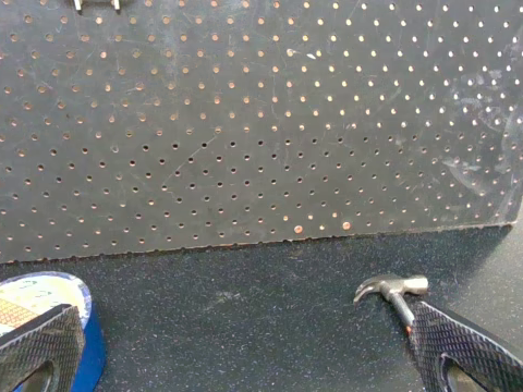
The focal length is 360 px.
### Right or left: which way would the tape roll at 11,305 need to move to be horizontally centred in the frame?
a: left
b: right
b

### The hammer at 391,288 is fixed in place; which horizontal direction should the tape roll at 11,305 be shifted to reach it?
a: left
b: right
b

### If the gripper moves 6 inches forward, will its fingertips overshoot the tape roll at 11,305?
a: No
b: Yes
b

